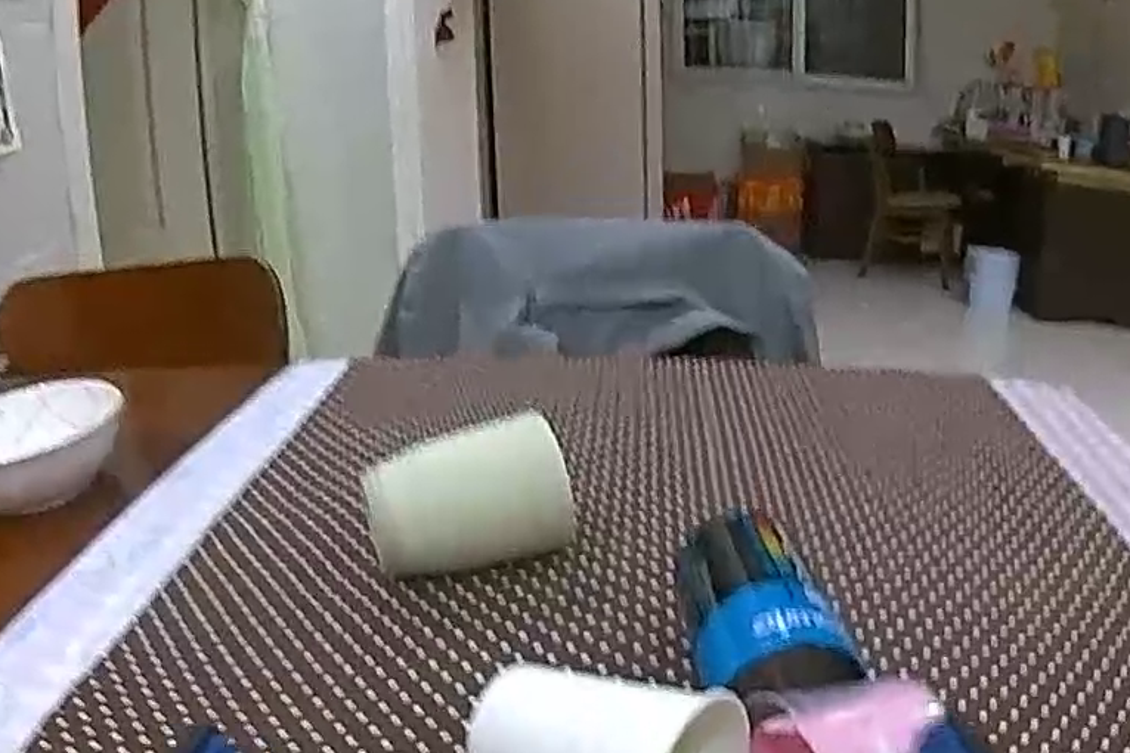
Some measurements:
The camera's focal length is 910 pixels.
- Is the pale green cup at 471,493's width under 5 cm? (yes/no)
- No
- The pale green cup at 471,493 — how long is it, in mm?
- Around 110 mm long.
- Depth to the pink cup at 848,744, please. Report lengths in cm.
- About 29.2 cm from the camera.
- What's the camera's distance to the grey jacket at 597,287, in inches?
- It's about 41.3 in away.
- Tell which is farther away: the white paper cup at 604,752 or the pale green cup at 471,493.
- Looks like the pale green cup.
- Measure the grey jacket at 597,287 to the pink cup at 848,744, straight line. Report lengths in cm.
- roughly 82.4 cm
